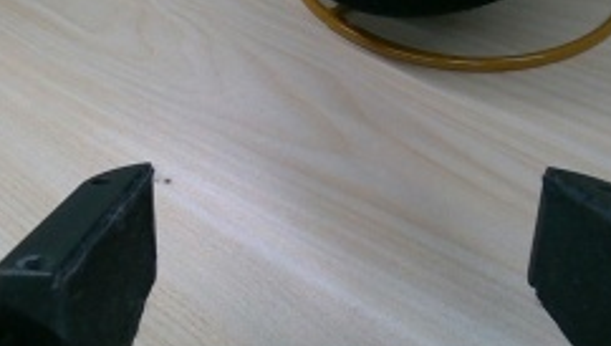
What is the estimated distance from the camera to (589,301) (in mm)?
86

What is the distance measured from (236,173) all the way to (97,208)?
0.391ft

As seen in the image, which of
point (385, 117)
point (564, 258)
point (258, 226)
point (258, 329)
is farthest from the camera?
point (385, 117)

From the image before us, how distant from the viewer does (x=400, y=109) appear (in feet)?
0.679

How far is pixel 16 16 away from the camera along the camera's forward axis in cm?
24.8

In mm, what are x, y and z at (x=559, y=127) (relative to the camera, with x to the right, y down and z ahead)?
(92, -17, 200)

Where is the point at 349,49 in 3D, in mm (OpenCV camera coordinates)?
(18, -52, 227)

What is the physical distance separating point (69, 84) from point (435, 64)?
148 millimetres

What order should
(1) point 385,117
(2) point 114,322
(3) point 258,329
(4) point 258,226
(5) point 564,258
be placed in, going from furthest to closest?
(1) point 385,117
(4) point 258,226
(3) point 258,329
(5) point 564,258
(2) point 114,322

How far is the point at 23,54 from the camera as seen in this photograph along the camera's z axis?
232mm

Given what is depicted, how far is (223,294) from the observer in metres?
0.166

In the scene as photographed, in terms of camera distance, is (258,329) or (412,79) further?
(412,79)

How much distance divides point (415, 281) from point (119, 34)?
0.164 meters

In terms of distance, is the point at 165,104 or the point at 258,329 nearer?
the point at 258,329

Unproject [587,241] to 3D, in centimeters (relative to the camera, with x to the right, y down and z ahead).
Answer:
(4.4, 1.1, 8.6)

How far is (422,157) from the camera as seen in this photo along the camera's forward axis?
7.64 inches

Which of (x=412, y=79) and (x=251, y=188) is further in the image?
(x=412, y=79)

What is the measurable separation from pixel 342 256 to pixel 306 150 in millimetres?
43

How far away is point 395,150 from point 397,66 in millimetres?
43

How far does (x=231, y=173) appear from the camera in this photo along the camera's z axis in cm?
19.2

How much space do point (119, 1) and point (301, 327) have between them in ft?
0.580

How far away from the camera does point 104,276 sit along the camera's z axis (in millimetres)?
69

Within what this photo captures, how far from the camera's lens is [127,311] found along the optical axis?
77 mm
